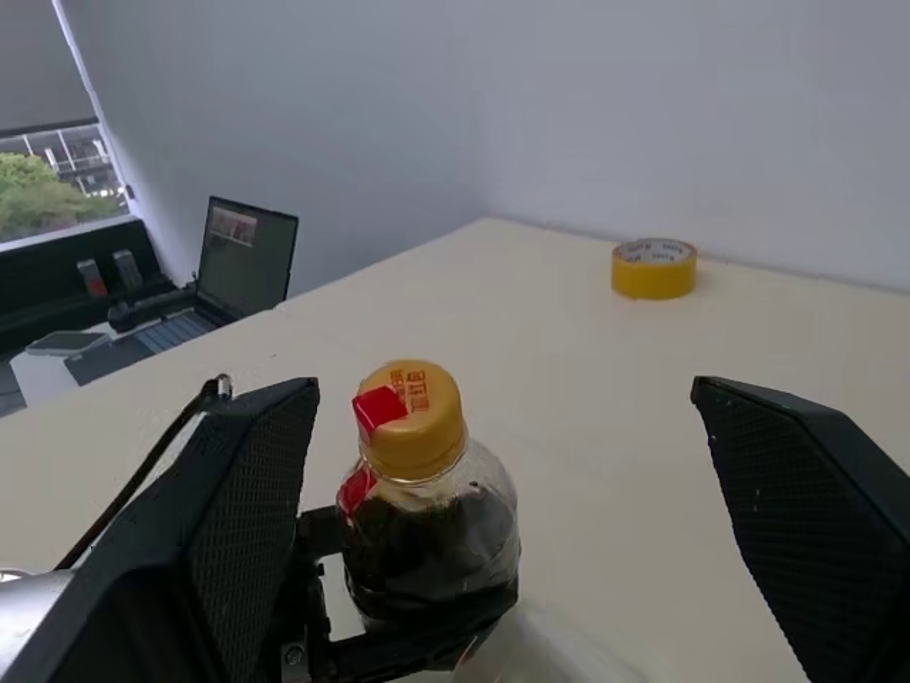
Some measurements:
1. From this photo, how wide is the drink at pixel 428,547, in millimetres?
62
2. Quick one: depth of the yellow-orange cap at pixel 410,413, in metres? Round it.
0.15
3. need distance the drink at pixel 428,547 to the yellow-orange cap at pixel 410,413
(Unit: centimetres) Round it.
5
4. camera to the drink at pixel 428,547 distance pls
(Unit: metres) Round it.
0.18
